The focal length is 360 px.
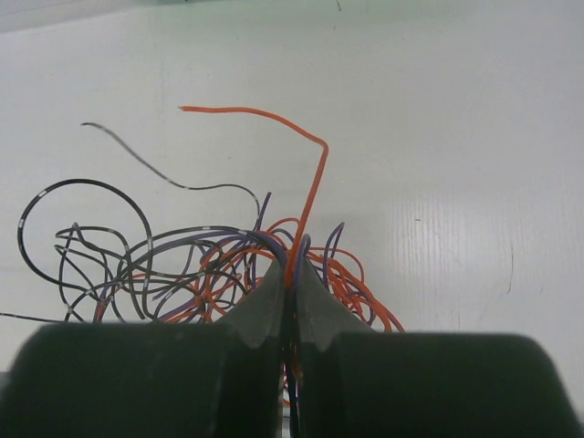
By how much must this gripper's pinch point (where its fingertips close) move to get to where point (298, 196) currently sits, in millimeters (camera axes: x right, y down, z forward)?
(5, -45, 249)

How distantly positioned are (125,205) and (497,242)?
1.403 feet

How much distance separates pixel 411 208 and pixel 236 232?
0.20 m

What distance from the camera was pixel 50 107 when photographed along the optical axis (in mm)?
471

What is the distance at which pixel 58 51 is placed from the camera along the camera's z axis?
0.47 m

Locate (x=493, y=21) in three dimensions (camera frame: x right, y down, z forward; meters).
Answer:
(0.206, -0.208, 0.369)

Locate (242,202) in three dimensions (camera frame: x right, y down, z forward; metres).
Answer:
(-0.061, -0.022, 0.412)

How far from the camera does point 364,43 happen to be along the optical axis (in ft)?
1.29

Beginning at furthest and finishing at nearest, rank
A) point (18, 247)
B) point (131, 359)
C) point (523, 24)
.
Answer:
point (18, 247), point (523, 24), point (131, 359)

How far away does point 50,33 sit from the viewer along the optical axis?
0.47 m

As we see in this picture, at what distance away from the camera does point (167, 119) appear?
0.43 meters

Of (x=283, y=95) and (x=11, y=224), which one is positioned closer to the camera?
(x=283, y=95)

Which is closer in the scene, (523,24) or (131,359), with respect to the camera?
(131,359)

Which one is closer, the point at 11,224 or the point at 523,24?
the point at 523,24

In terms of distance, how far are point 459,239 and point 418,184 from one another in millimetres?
70

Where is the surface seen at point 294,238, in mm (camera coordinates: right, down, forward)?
(-1, 18, 377)

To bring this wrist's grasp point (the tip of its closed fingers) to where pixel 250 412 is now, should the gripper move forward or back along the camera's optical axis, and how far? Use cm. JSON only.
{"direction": "back", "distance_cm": 10.1}

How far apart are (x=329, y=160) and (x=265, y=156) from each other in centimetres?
7.4

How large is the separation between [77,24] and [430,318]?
0.57 meters

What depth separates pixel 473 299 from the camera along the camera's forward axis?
1.178 ft

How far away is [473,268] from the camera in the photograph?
1.181ft

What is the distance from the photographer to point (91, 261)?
44.9 cm

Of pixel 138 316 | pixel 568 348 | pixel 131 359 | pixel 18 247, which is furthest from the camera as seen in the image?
pixel 18 247

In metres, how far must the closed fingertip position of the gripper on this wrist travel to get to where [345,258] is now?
0.24

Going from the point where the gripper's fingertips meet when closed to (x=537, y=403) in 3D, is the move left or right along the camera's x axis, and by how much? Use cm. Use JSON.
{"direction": "right", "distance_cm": 2.1}

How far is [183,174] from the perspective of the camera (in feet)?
1.41

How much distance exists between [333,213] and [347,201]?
2.0 centimetres
